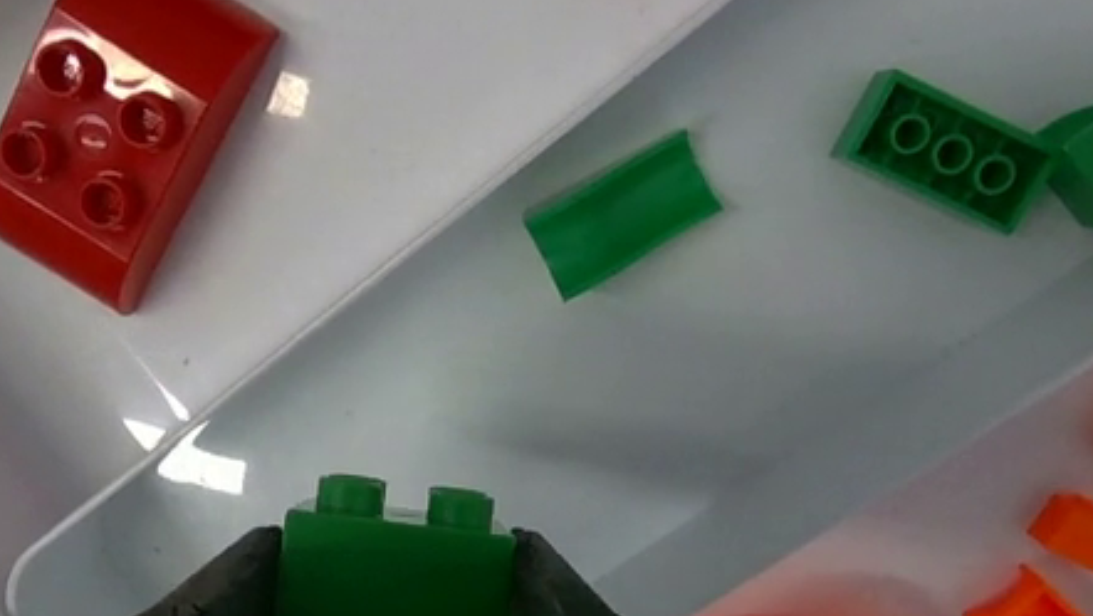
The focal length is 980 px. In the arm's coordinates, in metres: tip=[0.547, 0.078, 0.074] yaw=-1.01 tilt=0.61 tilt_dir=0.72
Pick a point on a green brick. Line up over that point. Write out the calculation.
Green brick: pixel (384, 585)
Spot straight below the gripper: (392, 551)
Offset right in the picture ≈ 0.000 m
Offset up in the picture ≈ -0.002 m
Picture right, in the arm's axes = (cos(yaw), sin(yaw)) = (cos(-1.01), sin(-1.01)) = (0.532, -0.847)
Picture up, in the arm's axes = (-sin(yaw), cos(yaw)) = (0.847, 0.532)
Move = offset right × picture right + offset up × picture up = 0.000 × (0.532, -0.847) + (-0.002) × (0.847, 0.532) = (-0.002, -0.001) m
Goal = tip + move = (0.547, 0.078) + (-0.002, -0.001) = (0.545, 0.077) m
Distance to move = √((-0.002)² + (-0.001)²) = 0.002 m
Lined up already (within 0.02 m)? 0.002 < 0.02, so yes
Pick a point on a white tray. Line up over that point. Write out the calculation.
White tray: pixel (498, 1)
Spot straight below the gripper: (392, 551)
Offset right in the picture ≈ 0.012 m
Offset up in the picture ≈ 0.086 m
Picture right, in the arm's axes = (cos(yaw), sin(yaw)) = (cos(-1.01), sin(-1.01)) = (0.532, -0.847)
Picture up, in the arm's axes = (-sin(yaw), cos(yaw)) = (0.847, 0.532)
Move = offset right × picture right + offset up × picture up = 0.012 × (0.532, -0.847) + 0.086 × (0.847, 0.532) = (0.079, 0.036) m
Goal = tip + move = (0.547, 0.078) + (0.079, 0.036) = (0.626, 0.114) m
Distance to move = √(0.079² + 0.036²) = 0.087 m
Lined up already (within 0.02 m)? 0.087 ≥ 0.02, so no
